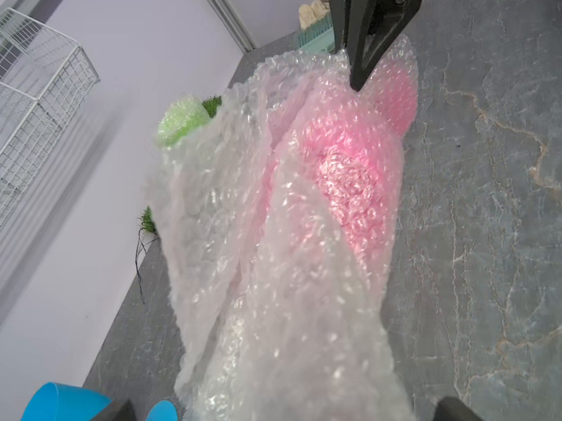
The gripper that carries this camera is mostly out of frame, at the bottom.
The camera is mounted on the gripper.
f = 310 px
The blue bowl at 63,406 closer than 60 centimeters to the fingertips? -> Yes
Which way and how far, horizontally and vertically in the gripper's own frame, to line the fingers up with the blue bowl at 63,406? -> Left 23.0 centimeters, then down 20.7 centimeters
